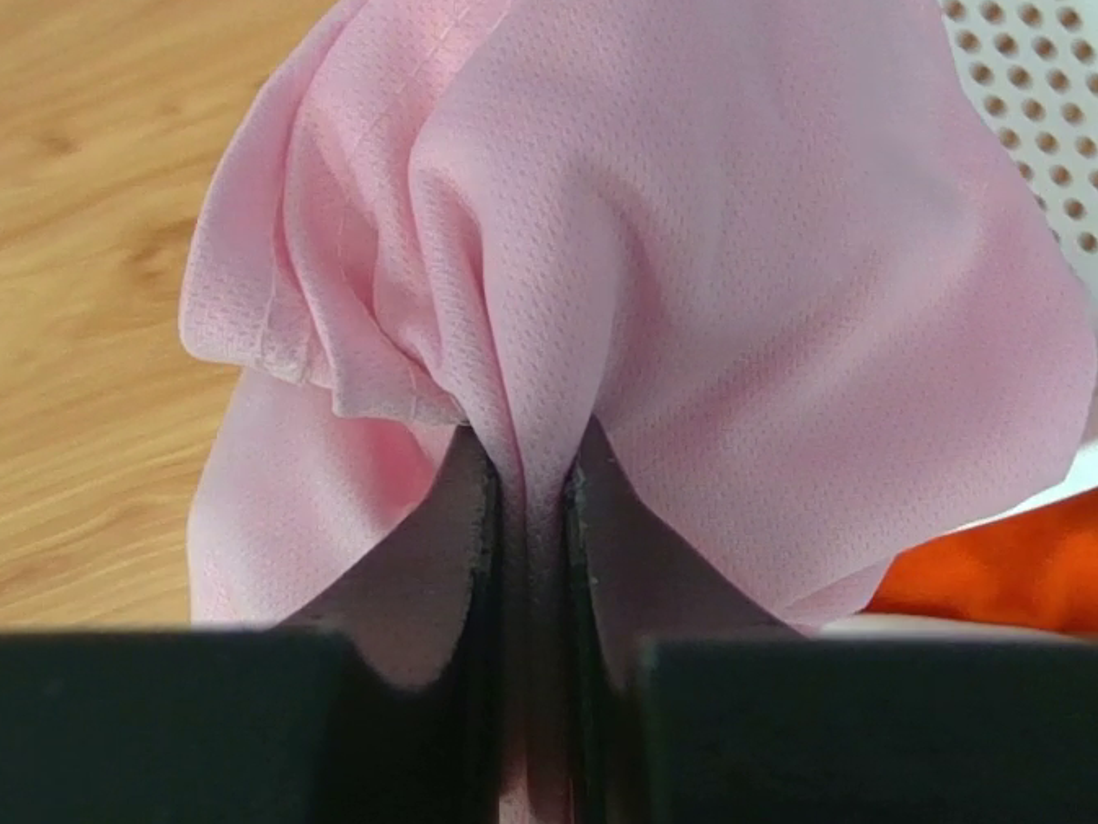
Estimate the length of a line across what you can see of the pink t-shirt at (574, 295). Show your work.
Real span ≈ 13.3 cm
Endpoints: (189, 542), (952, 54)
Apparent span = sqrt((952 - 189)^2 + (542 - 54)^2) = 906 px
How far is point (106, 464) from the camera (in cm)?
45.0
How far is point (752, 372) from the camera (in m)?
0.137
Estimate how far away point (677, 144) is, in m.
0.127
